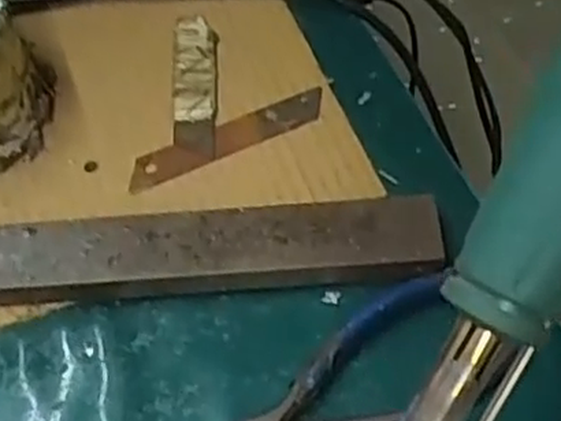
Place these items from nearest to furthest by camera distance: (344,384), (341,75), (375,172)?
(344,384) → (375,172) → (341,75)

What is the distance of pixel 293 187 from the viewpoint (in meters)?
0.35

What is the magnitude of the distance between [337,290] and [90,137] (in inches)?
5.29

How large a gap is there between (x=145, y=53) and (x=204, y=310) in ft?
0.46

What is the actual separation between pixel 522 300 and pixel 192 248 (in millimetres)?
160

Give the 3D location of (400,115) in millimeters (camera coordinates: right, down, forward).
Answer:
(53, -42, 381)

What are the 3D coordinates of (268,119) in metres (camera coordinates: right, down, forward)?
(-0.005, -0.040, 0.378)

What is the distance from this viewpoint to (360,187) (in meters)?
0.35

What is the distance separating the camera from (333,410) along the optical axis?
0.989ft

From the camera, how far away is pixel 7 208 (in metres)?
0.36

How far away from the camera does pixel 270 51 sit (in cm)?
40.3

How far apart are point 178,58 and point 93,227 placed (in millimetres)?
106

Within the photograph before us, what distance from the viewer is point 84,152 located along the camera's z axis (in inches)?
14.81

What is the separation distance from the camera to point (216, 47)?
407 mm

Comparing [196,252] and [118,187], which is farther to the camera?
[118,187]

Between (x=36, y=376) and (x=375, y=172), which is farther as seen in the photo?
(x=375, y=172)

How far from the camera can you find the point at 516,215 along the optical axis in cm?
19.5

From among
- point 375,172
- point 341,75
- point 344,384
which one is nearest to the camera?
point 344,384

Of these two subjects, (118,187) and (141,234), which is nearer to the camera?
(141,234)

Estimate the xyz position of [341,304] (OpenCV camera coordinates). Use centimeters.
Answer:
(2.3, 3.6, 32.6)

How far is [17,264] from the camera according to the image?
1.071 ft

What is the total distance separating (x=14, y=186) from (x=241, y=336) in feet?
0.41

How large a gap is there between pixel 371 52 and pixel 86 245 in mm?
161
